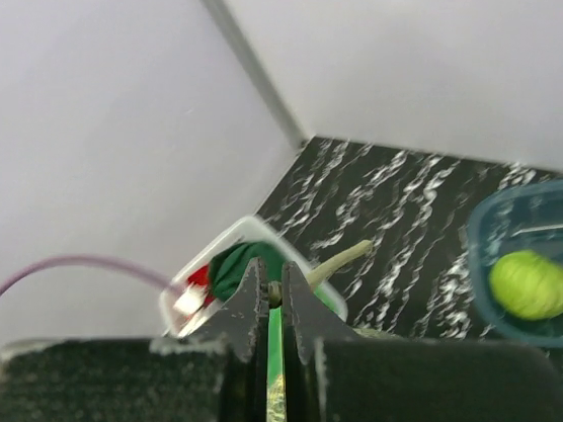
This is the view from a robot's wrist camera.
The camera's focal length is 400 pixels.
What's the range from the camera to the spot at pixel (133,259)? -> From where the picture was taken, the spot at pixel (133,259) is about 0.854 m away.
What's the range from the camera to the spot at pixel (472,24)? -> From where the picture was taken, the spot at pixel (472,24) is about 0.557 m away.
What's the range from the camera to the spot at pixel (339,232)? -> From where the picture was taken, the spot at pixel (339,232) is about 0.822 m away.
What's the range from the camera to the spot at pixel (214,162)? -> From where the picture was taken, the spot at pixel (214,162) is about 0.938 m away.
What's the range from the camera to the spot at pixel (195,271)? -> From where the picture was taken, the spot at pixel (195,271) is about 0.802 m away.
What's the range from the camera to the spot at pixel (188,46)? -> From where the picture was taken, the spot at pixel (188,46) is about 0.820 m away.
